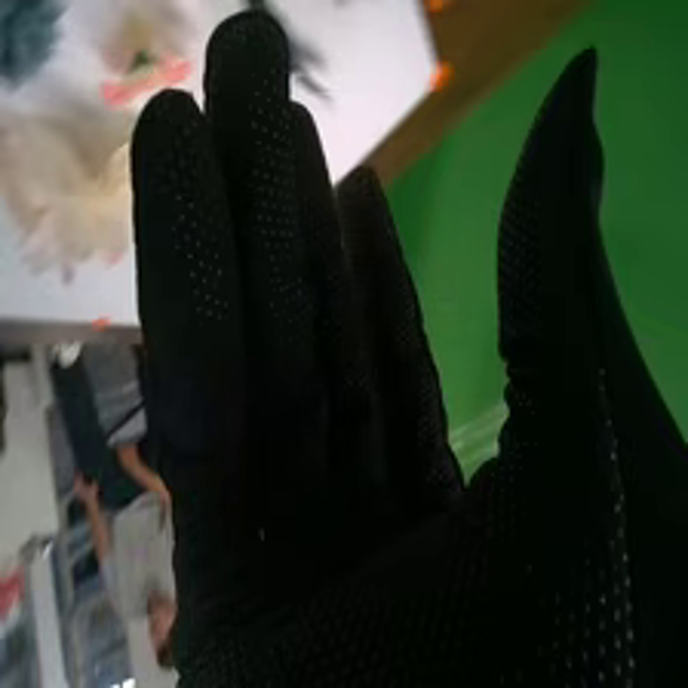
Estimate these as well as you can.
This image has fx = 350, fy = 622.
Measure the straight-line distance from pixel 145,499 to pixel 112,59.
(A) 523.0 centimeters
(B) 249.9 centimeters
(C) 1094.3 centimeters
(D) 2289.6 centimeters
(B)

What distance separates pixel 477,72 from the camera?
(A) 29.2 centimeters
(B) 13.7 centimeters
(A)

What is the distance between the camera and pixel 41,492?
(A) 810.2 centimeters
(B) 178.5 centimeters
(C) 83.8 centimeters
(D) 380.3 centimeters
(B)

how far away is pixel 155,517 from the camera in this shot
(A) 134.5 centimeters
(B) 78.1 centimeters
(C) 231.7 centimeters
(C)

